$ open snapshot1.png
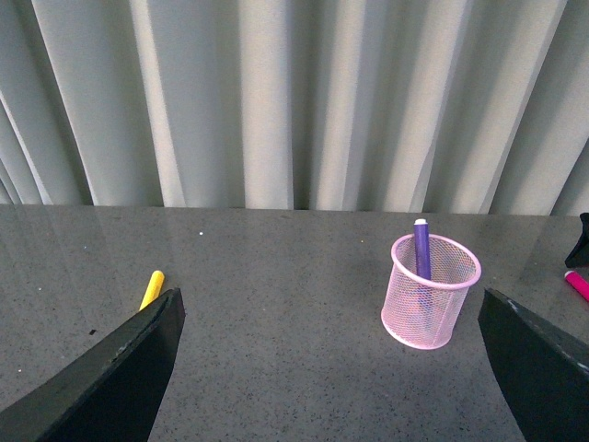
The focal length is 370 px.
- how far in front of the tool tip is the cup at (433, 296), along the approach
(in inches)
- 7.8 inches.
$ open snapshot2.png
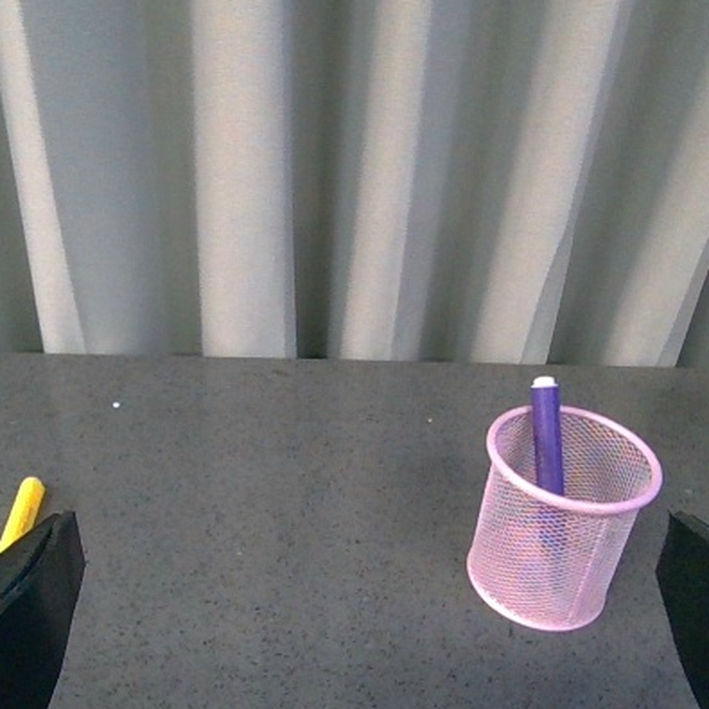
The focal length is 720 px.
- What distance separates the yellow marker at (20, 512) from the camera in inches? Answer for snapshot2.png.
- The camera is 17.9 inches from the yellow marker at (20, 512).
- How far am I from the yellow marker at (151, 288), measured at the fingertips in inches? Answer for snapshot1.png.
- It's 15.8 inches.
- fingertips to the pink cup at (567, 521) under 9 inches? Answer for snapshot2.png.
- no
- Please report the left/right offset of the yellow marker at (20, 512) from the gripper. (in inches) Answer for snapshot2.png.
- 7.3 inches to the left, approximately.
